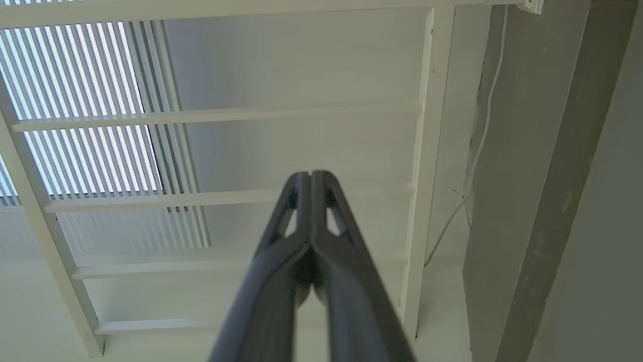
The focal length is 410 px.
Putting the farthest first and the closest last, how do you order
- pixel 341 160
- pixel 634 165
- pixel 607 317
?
pixel 341 160
pixel 607 317
pixel 634 165

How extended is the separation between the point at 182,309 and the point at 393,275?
0.584 m

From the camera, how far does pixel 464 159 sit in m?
1.108

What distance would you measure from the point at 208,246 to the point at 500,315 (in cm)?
74.9

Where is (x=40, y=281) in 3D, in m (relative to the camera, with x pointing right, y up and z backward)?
(-0.841, -0.304, -1.183)

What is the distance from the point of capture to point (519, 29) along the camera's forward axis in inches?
29.53

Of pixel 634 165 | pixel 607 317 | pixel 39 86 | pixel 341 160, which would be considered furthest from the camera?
pixel 341 160

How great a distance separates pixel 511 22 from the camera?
778 millimetres

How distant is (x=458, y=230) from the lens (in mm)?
1158

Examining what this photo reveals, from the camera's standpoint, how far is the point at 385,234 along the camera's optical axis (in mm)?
1180

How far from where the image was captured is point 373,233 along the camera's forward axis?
1174 millimetres

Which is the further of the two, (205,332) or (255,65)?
(205,332)

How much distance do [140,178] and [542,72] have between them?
91.5cm

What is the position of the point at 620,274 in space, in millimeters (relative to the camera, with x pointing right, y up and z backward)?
(470, -146, -666)

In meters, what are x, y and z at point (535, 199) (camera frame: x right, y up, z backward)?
(0.384, -0.032, -0.756)

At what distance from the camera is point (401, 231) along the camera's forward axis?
117.3 cm

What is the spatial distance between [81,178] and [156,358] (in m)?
0.519

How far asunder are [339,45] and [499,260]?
0.597m

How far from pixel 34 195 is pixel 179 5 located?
22.09 inches

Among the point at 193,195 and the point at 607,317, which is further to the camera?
the point at 193,195

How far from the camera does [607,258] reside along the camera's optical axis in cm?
69.3

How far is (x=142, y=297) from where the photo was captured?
1137 millimetres

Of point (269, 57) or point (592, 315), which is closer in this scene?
point (592, 315)
